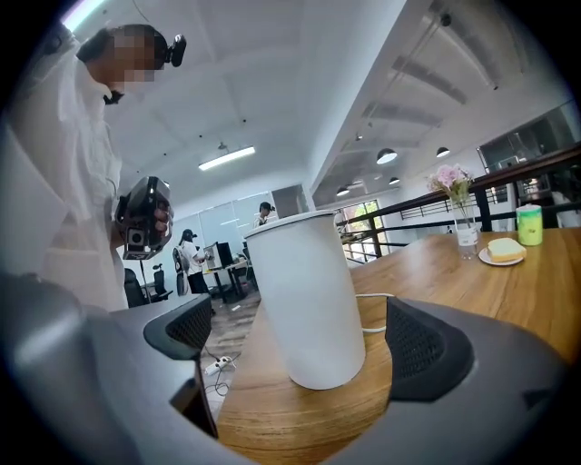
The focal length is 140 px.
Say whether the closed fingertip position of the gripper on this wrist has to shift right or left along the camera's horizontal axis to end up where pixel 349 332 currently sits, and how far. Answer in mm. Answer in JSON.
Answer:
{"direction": "right", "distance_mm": 76}

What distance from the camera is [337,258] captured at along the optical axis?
0.490ft

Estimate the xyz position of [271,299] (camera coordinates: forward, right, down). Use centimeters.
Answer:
(14.6, -2.2, 7.7)

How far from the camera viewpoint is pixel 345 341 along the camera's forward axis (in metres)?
0.129

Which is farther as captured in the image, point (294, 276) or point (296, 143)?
point (296, 143)

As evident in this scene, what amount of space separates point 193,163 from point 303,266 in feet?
14.484

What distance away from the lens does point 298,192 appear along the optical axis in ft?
13.084

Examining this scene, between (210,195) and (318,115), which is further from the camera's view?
(210,195)

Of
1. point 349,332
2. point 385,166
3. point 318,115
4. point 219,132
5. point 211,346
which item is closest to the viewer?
point 349,332

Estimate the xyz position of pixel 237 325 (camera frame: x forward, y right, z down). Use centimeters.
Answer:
(159.3, -73.1, 129.0)

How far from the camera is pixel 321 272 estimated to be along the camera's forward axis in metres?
0.136

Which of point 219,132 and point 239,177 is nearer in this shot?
point 219,132

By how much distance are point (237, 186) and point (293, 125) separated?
2.244m

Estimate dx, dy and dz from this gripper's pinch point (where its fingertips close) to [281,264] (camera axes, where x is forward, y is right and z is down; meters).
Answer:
(0.030, -0.002, -0.019)

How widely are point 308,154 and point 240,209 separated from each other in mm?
2317

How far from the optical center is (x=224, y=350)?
43.15 inches

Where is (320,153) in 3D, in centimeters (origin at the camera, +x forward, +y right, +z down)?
(240.9, 57.9, -151.3)

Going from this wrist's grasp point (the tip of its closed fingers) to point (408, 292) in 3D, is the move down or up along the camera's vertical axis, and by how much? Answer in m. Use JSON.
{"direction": "down", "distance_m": 0.103}

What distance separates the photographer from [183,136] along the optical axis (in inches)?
88.31

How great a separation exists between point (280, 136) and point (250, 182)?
4.943ft

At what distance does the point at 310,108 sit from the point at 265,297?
316.1cm

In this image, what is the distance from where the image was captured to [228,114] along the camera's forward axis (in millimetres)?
2215

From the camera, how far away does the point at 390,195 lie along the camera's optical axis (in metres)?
6.685

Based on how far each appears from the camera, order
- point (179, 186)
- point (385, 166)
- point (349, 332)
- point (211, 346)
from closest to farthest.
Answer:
point (349, 332)
point (211, 346)
point (179, 186)
point (385, 166)

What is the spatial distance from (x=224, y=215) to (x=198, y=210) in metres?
0.866

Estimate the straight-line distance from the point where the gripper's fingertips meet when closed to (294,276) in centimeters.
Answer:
3.1

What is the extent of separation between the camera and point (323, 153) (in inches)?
90.50
